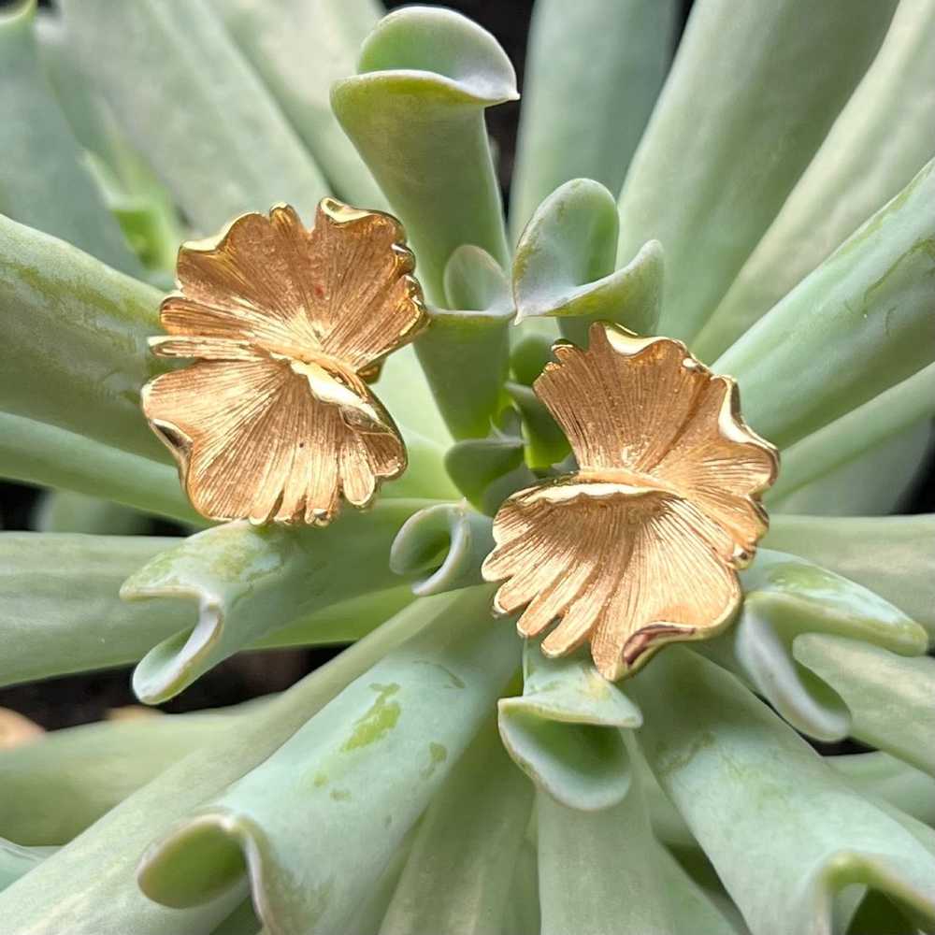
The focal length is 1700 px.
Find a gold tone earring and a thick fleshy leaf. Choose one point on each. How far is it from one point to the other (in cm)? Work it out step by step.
Gold tone earring: at (635, 505), depth ≈ 15.1 cm
Thick fleshy leaf: at (258, 586), depth ≈ 15.6 cm
Gap across the image ≈ 3.5 cm
Depth gap = 15.6 - 15.1 = 0.5 cm
Total distance = √(gap across the image² + depth gap²) = √(3.5² + 0.5²) = 3.5 cm
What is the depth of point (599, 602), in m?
0.154
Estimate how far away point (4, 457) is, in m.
0.184
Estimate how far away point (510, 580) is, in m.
0.158
